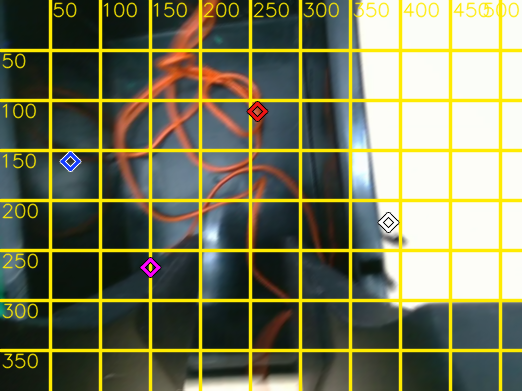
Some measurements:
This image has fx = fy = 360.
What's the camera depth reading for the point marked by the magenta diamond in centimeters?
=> 10.6 cm
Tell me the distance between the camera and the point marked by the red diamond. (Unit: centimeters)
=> 18.1 cm
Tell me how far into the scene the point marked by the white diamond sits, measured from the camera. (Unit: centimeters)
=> 17.9 cm
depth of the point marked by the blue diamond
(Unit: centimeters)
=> 14.4 cm
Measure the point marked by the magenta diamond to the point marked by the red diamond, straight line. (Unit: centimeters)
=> 10.3 cm
